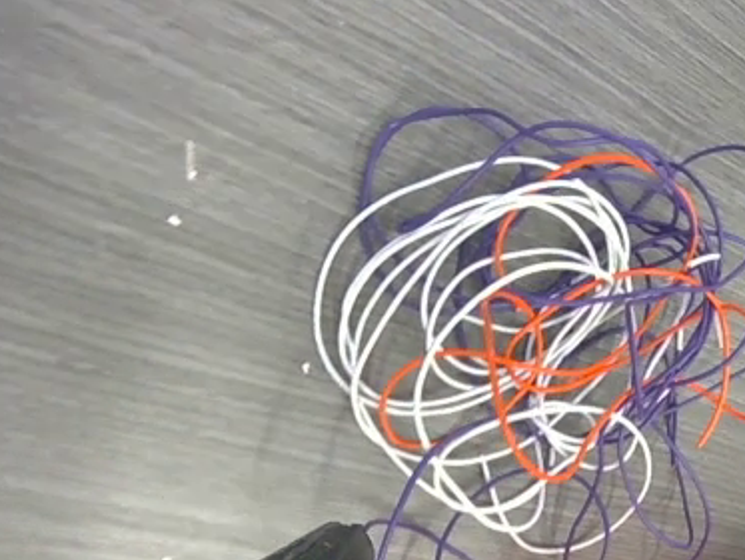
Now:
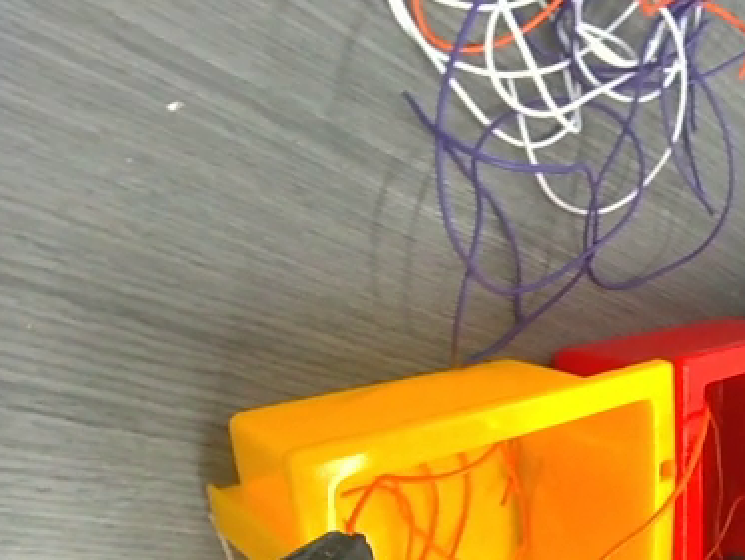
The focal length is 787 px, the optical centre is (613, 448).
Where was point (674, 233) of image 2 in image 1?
[664, 541]
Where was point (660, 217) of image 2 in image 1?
[647, 530]
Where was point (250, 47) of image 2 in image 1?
[232, 496]
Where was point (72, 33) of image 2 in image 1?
[79, 529]
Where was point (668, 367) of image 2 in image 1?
out of view
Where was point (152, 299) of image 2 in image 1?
out of view
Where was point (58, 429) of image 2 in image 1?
out of view
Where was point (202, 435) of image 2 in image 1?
out of view
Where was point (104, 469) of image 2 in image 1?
out of view
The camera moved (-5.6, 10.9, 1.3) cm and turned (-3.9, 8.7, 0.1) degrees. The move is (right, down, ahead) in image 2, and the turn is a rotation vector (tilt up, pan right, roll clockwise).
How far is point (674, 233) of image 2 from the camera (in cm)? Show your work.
In image 1: (664, 541)
Lens distortion: small
Without the rotation = (664, 541) rotated by (3.9, -8.7, -0.1) degrees = (544, 487)
Disparity in y = 487 - 233 = 254 px
Pixels from centre = 487 - 448 = 39 px
Depth = (focal length * move down - pixels from centre * move ahead) / disparity = (787 * 10.9 - 39 * 1.3) / 254 = (8578.3 - 50.7) / 254 = 8527.6 / 254 = 33.6 cm
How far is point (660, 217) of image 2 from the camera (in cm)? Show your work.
In image 1: (647, 530)
Lens distortion: small
Without the rotation = (647, 530) rotated by (3.9, -8.7, -0.1) degrees = (527, 476)
Disparity in y = 476 - 217 = 259 px
Pixels from centre = 476 - 448 = 28 px
Depth = (focal length * move down - pixels from centre * move ahead) / disparity = (787 * 10.9 - 28 * 1.3) / 259 = (8578.3 - 36.4) / 259 = 8541.9 / 259 = 33.0 cm
